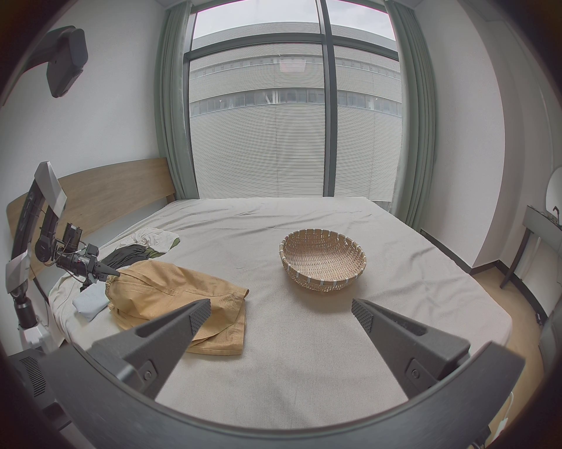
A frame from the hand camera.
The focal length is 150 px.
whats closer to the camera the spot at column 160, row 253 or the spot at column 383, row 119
the spot at column 160, row 253
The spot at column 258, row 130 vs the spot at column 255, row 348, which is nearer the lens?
the spot at column 255, row 348
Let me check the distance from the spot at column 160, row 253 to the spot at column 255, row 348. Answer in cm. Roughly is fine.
61 cm
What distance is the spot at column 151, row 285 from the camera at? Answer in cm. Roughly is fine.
33 cm
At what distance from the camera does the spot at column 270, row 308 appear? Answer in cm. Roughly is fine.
36 cm
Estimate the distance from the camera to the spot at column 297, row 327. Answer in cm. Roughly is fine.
31 cm
